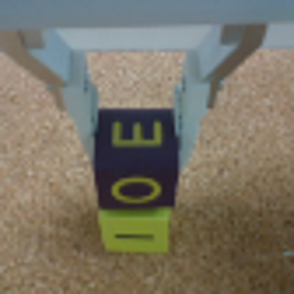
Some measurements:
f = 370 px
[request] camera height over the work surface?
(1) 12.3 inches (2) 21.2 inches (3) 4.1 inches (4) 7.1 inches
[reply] (4) 7.1 inches
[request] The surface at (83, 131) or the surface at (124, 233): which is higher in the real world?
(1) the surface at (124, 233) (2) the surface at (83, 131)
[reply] (2) the surface at (83, 131)
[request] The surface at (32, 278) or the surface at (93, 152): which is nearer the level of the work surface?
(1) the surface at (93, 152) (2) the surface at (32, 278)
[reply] (2) the surface at (32, 278)
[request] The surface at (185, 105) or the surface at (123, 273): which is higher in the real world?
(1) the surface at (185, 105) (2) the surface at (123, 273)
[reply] (1) the surface at (185, 105)
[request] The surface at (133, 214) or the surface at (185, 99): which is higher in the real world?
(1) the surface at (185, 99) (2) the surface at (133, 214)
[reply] (1) the surface at (185, 99)
